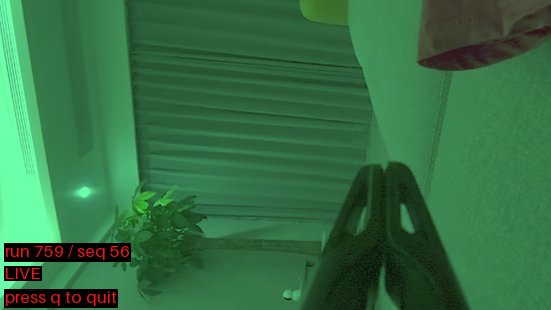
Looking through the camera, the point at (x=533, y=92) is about 0.21 metres away.
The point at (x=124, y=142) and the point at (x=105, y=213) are 0.80 metres apart.
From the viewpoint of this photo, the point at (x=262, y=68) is 3.89 metres away.
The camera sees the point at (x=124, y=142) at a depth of 4.35 metres.
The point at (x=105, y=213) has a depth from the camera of 4.69 metres.
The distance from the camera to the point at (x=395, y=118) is 0.71 metres.
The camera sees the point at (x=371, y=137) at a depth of 3.71 metres.
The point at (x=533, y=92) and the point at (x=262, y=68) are 3.76 metres apart.
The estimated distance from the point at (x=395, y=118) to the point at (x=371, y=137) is 3.06 metres.
